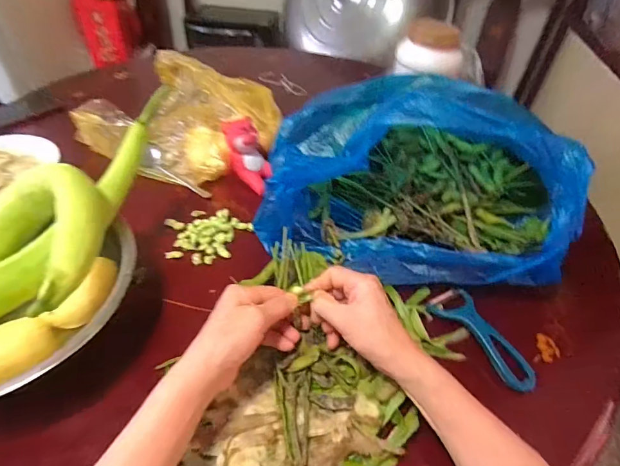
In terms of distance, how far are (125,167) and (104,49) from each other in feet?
4.31

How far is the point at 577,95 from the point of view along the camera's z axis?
1.35m

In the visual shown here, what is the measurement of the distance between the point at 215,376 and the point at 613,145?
146.6 cm

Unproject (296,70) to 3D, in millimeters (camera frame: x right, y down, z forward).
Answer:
(-38, -452, 1084)

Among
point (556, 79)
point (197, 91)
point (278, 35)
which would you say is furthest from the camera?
point (278, 35)

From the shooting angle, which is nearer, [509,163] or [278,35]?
[509,163]

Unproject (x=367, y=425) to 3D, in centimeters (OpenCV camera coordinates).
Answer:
(5.6, 18.7, 36.6)

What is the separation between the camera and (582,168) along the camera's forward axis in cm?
41.5

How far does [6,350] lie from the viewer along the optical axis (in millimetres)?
367

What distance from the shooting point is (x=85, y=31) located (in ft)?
4.92

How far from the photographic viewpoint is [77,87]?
2.878 ft

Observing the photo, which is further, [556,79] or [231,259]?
[556,79]

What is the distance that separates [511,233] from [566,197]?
0.08m

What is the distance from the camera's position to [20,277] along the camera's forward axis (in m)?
0.43

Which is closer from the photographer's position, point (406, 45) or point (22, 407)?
point (22, 407)

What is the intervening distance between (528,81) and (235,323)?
169.9cm

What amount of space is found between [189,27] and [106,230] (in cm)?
141.2

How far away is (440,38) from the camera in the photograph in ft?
2.66

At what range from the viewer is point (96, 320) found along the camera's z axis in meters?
0.38

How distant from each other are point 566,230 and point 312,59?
84.4 cm

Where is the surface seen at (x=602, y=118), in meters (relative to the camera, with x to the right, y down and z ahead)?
(0.954, -0.370, 1.246)

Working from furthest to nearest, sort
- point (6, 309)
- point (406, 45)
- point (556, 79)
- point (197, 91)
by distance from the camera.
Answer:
1. point (556, 79)
2. point (406, 45)
3. point (197, 91)
4. point (6, 309)

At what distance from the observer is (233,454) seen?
352mm
